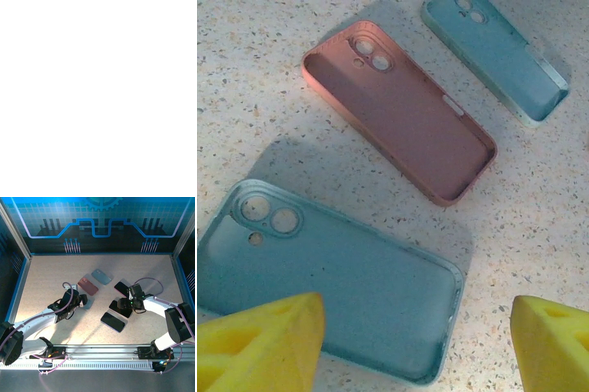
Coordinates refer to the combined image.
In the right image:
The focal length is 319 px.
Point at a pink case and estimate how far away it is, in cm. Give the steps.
Pixel: (397, 110)
Edges: (327, 39), (474, 182)
Span in pixels = √((474 − 327)² + (182 − 39)²) = 205 px
Physical span ≈ 15.2 cm
Distance from the camera = focal length × physical span / span in pixels = 319 × 15.2 / 205 = 23.7 cm
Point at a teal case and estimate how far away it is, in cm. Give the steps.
Pixel: (324, 286)
Edges: (204, 236), (455, 323)
Span in pixels = √((455 − 204)² + (323 − 236)²) = 266 px
Physical span ≈ 15.3 cm
Distance from the camera = focal length × physical span / span in pixels = 319 × 15.3 / 266 = 18.3 cm
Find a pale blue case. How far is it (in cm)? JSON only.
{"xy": [498, 57], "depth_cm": 29.6}
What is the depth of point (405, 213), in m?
0.22
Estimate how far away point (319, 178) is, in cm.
20.5
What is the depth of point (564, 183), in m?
0.27
